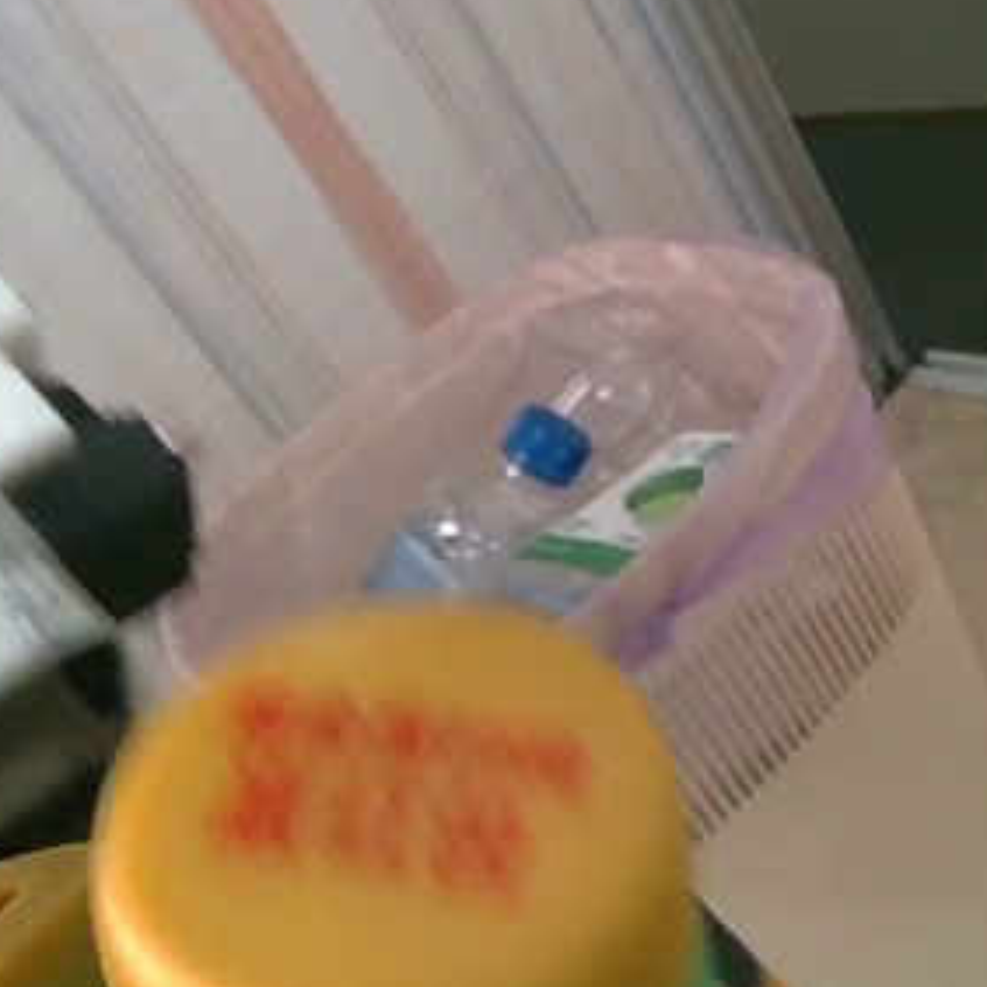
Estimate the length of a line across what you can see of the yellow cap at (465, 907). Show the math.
Actual size ≈ 2.8 cm
Endpoints: (102, 955), (685, 878)
Apparent size = √((685 - 102)² + (955 - 878)²) = 588 px
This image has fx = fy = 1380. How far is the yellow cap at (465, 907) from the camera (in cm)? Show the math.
Depth = focal length · actual size / apparent size = 1380 · 2.8 / 588 = 6.6 cm
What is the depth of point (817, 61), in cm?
324.1
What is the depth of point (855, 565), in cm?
45.2
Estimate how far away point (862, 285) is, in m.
0.965
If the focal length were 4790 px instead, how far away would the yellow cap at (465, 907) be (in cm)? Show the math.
Depth = focal length · actual size / apparent size = 4790 · 2.8 / 588 = 22.8 cm
